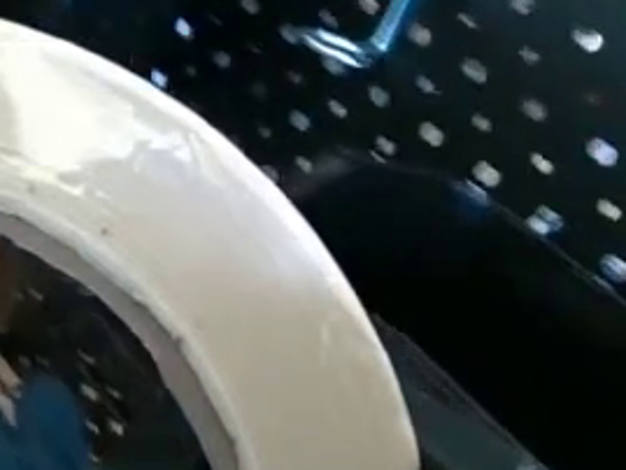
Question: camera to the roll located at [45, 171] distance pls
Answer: 6.9 centimeters

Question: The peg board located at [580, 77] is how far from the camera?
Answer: 25.4 centimeters

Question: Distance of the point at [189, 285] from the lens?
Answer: 7.2 centimeters

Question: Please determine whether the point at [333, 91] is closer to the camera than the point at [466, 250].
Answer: no

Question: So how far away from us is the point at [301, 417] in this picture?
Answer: 7.4 centimeters

